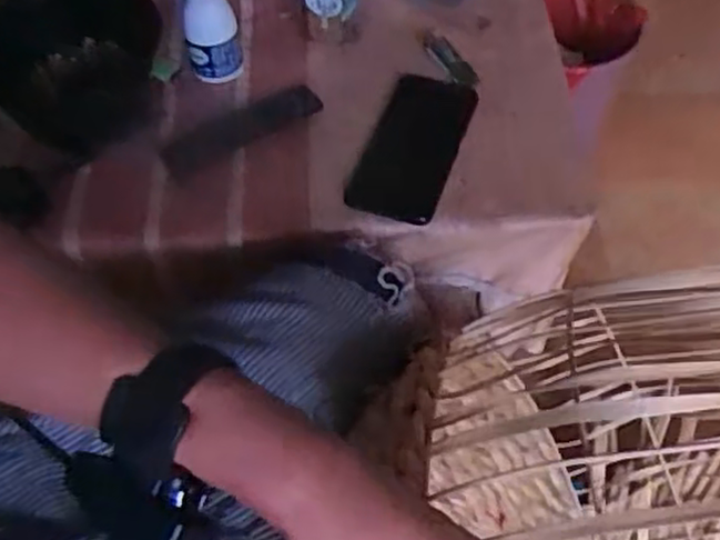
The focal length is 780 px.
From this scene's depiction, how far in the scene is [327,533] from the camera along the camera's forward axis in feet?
0.99

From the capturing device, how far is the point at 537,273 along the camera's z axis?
688mm

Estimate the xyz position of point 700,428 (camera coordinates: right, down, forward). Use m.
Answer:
(0.326, 0.151, 0.746)

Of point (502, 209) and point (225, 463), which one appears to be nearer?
point (225, 463)

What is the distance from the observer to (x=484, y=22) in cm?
78.5

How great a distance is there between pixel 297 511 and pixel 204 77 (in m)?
0.52

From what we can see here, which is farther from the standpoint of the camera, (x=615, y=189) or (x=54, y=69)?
(x=615, y=189)

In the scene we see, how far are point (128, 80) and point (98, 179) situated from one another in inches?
4.17

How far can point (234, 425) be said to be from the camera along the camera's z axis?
309mm

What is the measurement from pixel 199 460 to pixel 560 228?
417 millimetres

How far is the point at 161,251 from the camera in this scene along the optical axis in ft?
2.08

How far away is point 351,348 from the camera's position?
0.55m

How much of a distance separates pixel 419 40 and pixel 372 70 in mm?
58

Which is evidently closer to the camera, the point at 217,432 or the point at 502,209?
the point at 217,432

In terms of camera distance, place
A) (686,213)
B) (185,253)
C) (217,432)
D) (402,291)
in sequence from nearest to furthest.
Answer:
(217,432)
(402,291)
(185,253)
(686,213)

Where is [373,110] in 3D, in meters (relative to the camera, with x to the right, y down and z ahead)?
(0.012, -0.149, 0.731)

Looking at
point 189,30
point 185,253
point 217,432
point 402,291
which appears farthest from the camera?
point 189,30

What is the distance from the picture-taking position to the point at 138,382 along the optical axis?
0.32 m

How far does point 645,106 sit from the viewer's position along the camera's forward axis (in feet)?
4.06

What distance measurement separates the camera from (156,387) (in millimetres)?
323

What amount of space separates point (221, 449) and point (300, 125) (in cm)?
42.4

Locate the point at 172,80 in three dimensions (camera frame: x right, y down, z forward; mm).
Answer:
(-177, -179, 742)
